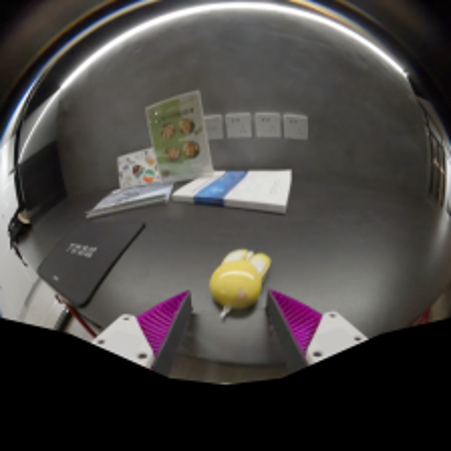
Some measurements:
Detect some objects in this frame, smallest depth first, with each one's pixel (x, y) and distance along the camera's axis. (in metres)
yellow computer mouse: [238, 280], 0.178 m
white and blue book: [240, 190], 0.445 m
stack of booklets: [121, 200], 0.513 m
white wall socket: [294, 125], 0.515 m
white wall socket: [266, 123], 0.532 m
white wall socket: [238, 125], 0.551 m
white wall socket: [214, 125], 0.564 m
small white patterned card: [139, 168], 0.646 m

